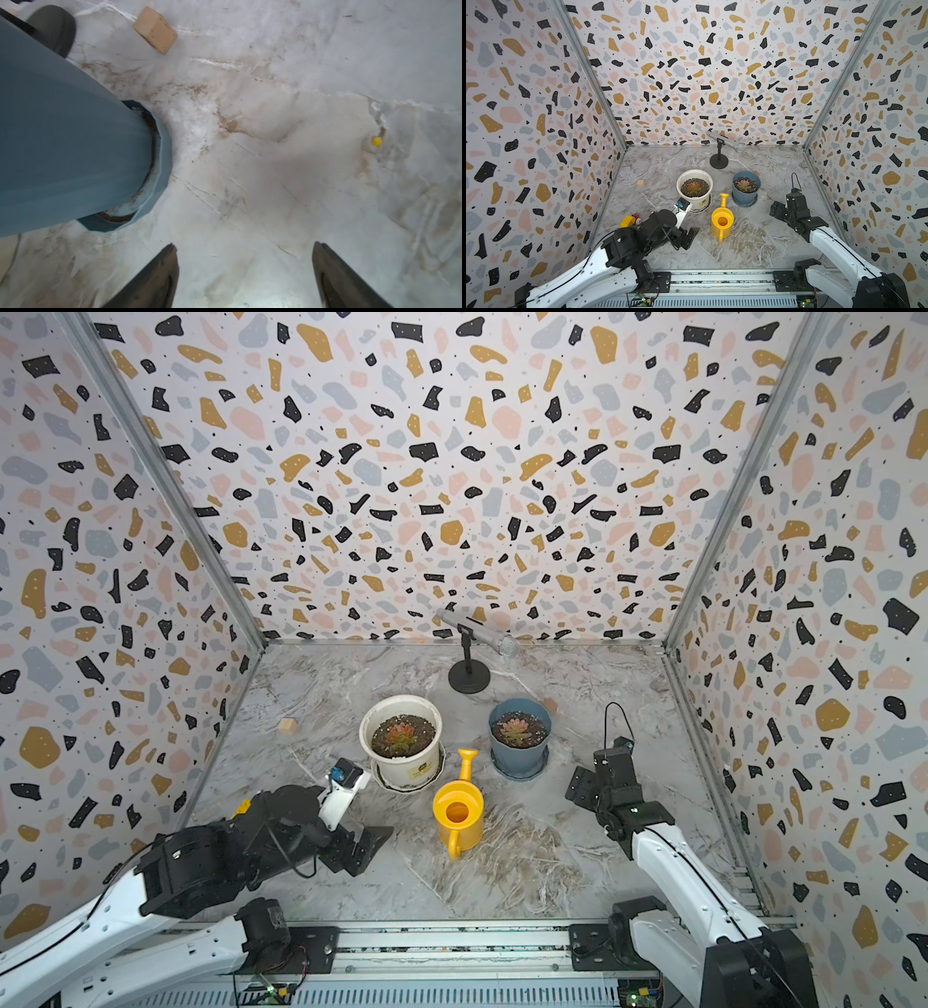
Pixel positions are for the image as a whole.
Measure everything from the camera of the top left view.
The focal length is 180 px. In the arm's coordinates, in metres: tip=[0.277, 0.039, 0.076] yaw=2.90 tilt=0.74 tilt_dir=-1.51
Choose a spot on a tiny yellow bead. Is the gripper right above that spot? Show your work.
Tiny yellow bead: at (377, 141)
Spot straight below the gripper: (266, 231)
Offset right in the picture ≈ 0.094 m
Offset up in the picture ≈ 0.070 m
Picture right, in the arm's axes = (cos(yaw), sin(yaw)) = (cos(2.90), sin(2.90)) = (-0.971, 0.239)
Picture up, in the arm's axes = (-sin(yaw), cos(yaw)) = (-0.239, -0.971)
Move = offset right × picture right + offset up × picture up = 0.094 × (-0.971, 0.239) + 0.070 × (-0.239, -0.971) = (-0.108, -0.046) m
Goal = tip + move = (0.277, 0.039) + (-0.108, -0.046) = (0.169, -0.007) m
Length of the move = √((-0.108)² + (-0.046)²) = 0.117 m
Lined up (within 0.02 m)? 0.117 ≥ 0.02, so no
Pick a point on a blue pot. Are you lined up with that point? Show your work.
Blue pot: at (67, 146)
Spot straight below the gripper: (266, 231)
Offset right in the picture ≈ -0.107 m
Offset up in the picture ≈ 0.055 m
Picture right, in the arm's axes = (cos(yaw), sin(yaw)) = (cos(2.90), sin(2.90)) = (-0.971, 0.239)
Picture up, in the arm's axes = (-sin(yaw), cos(yaw)) = (-0.239, -0.971)
Move = offset right × picture right + offset up × picture up = -0.107 × (-0.971, 0.239) + 0.055 × (-0.239, -0.971) = (0.091, -0.079) m
Goal = tip + move = (0.277, 0.039) + (0.091, -0.079) = (0.368, -0.040) m
Length of the move = √(0.091² + (-0.079)²) = 0.121 m
Lined up (within 0.02 m)? 0.121 ≥ 0.02, so no
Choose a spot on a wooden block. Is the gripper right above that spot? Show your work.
Wooden block: at (155, 29)
Spot straight below the gripper: (266, 231)
Offset right in the picture ≈ -0.117 m
Offset up in the picture ≈ 0.200 m
Picture right, in the arm's axes = (cos(yaw), sin(yaw)) = (cos(2.90), sin(2.90)) = (-0.971, 0.239)
Picture up, in the arm's axes = (-sin(yaw), cos(yaw)) = (-0.239, -0.971)
Move = offset right × picture right + offset up × picture up = -0.117 × (-0.971, 0.239) + 0.200 × (-0.239, -0.971) = (0.066, -0.222) m
Goal = tip + move = (0.277, 0.039) + (0.066, -0.222) = (0.343, -0.183) m
Length of the move = √(0.066² + (-0.222)²) = 0.232 m
Lined up (within 0.02 m)? 0.232 ≥ 0.02, so no
